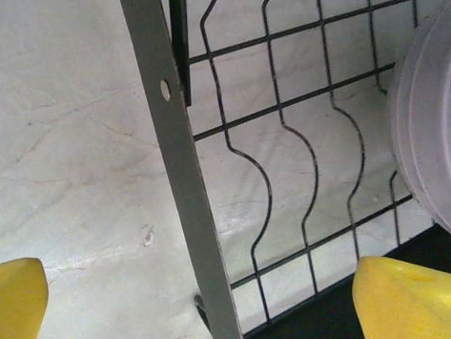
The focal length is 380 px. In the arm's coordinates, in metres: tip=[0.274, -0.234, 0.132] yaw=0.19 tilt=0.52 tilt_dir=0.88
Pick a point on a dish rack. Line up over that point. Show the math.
Dish rack: pixel (307, 326)
Where the gripper would land: (110, 177)
Gap right in the picture ≈ 0.100 m
Gap up in the picture ≈ -0.089 m
Picture right, in the arm's axes = (cos(yaw), sin(yaw)) = (cos(0.19), sin(0.19)) = (0.982, 0.189)
Picture up, in the arm's axes = (-sin(yaw), cos(yaw)) = (-0.189, 0.982)
Move = gap right × picture right + gap up × picture up = 0.100 × (0.982, 0.189) + (-0.089) × (-0.189, 0.982) = (0.115, -0.068) m
Target = tip + move = (0.274, -0.234) + (0.115, -0.068) = (0.389, -0.302) m
Distance to move = √(0.115² + (-0.068)²) = 0.134 m
Lined up already (within 0.02 m)? 0.134 ≥ 0.02, so no
